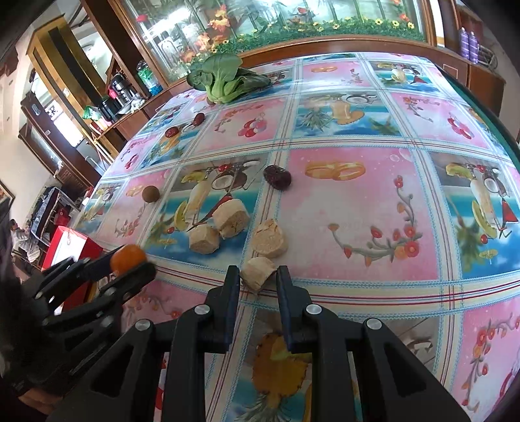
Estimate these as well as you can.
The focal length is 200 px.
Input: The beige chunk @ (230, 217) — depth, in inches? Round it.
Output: Approx. 6in.
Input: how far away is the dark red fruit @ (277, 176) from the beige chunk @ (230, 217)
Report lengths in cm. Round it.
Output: Approx. 5cm.
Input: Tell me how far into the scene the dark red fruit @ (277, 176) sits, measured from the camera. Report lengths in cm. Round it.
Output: Approx. 16cm.
